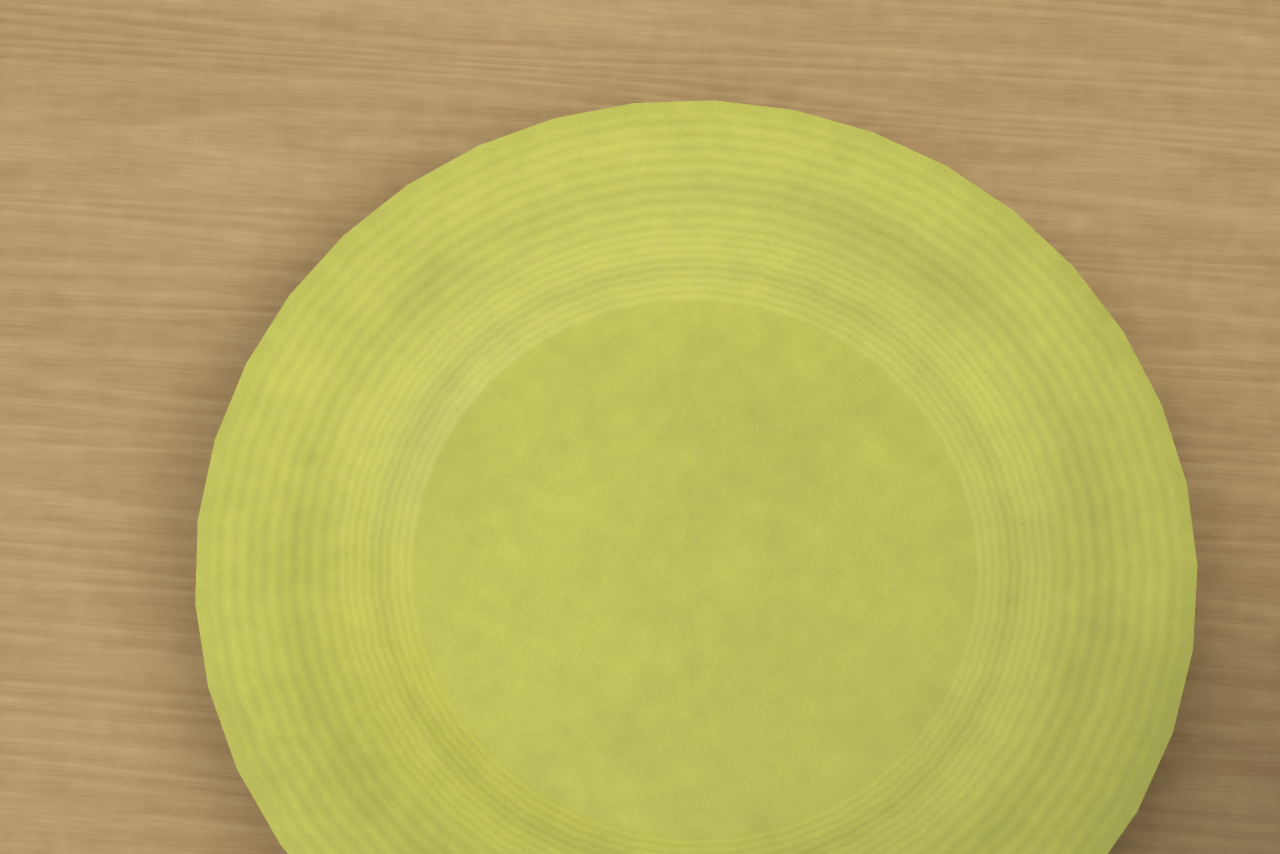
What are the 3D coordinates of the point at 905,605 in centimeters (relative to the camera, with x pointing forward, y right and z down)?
(54.6, 6.3, 4.2)

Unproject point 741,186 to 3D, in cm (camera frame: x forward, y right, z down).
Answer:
(57.6, 2.5, -6.0)

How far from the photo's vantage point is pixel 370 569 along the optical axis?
545 mm

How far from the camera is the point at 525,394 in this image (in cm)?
56.5

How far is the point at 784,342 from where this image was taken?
57.0cm

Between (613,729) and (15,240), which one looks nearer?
(613,729)

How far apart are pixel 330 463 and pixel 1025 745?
176mm

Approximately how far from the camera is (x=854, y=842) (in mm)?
522

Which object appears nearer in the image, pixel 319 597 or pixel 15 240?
pixel 319 597

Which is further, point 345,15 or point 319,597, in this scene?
point 345,15

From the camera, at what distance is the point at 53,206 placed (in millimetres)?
587

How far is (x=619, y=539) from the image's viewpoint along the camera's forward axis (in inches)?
21.71

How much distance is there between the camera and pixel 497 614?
1.788ft

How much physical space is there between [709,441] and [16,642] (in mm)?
172

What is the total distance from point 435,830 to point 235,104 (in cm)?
20.0

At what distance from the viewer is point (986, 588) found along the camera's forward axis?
54.6cm

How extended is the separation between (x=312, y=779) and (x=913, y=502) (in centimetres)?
15.6

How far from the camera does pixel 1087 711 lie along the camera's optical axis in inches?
20.78

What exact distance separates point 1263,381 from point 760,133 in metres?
0.139

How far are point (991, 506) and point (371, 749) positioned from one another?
0.517ft

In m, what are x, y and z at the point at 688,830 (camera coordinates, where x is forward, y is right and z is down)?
(0.527, 0.011, 0.092)
